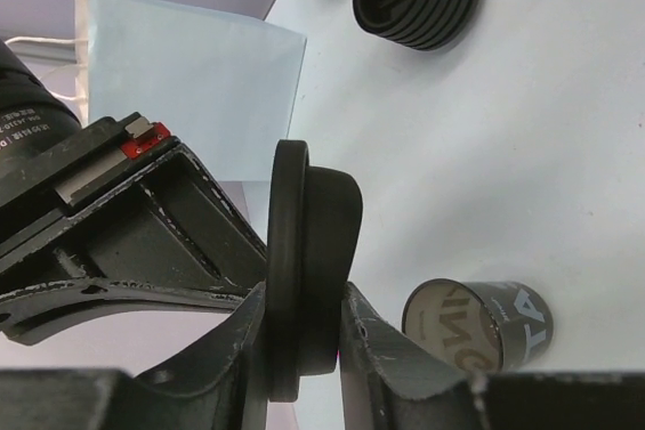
The true length of the black lid, not its pixel size, is 6.7 centimetres.
From the lens, the black lid is about 12.9 centimetres away.
